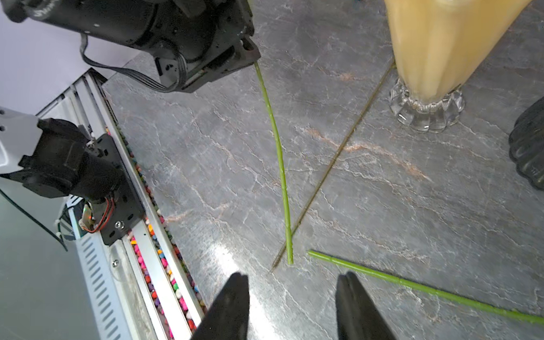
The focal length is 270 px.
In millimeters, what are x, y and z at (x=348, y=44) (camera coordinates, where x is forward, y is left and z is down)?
(416, -126, -191)

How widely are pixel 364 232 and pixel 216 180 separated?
22.1 cm

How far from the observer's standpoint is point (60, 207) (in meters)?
0.504

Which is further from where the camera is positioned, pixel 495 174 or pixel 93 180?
pixel 93 180

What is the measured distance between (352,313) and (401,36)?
0.222m

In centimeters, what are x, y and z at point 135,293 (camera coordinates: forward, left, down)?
(40.2, 18.3, 15.2)

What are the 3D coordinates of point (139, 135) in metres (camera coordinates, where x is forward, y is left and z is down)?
(0.506, 0.239, -0.061)

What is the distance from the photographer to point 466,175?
0.304m

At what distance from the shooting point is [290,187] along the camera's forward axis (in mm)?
374

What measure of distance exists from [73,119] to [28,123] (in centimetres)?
26.2

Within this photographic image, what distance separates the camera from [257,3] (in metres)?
0.526

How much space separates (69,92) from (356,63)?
2.064 ft

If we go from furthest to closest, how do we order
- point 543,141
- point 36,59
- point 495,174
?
point 36,59 → point 495,174 → point 543,141

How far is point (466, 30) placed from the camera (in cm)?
18.1

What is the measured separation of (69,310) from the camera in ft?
1.412

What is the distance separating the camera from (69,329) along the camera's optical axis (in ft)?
1.377

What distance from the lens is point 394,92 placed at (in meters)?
0.356

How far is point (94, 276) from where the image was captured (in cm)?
43.5

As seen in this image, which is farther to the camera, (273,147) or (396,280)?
(273,147)

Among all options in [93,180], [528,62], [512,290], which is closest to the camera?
[512,290]

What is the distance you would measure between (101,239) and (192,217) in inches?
5.88

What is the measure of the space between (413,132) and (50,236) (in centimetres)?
58.7

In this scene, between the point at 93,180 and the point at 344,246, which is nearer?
the point at 344,246
